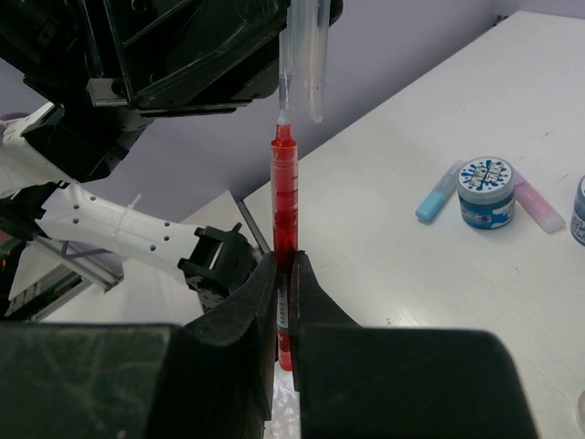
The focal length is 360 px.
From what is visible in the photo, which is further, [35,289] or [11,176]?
[35,289]

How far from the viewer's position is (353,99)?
0.76 meters

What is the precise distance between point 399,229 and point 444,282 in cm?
10.6

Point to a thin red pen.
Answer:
(284, 211)

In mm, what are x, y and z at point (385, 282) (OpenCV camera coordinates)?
(112, 86, 474)

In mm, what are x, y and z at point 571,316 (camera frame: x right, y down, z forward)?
(276, 102, 361)

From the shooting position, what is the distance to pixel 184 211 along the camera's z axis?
0.74 metres

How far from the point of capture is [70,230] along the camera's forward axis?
43.4 centimetres

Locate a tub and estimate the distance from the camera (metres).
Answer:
(484,192), 0.416 metres

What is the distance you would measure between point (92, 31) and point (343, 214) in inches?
18.51

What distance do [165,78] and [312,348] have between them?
127 millimetres

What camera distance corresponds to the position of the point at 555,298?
377 mm

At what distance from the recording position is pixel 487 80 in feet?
2.12

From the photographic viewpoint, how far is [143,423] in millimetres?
29

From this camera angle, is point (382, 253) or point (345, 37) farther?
point (345, 37)

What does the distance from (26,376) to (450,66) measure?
0.82 m

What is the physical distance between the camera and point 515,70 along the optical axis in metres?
0.63

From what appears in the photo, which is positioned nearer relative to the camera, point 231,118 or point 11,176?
point 11,176

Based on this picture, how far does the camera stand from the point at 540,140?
514 mm
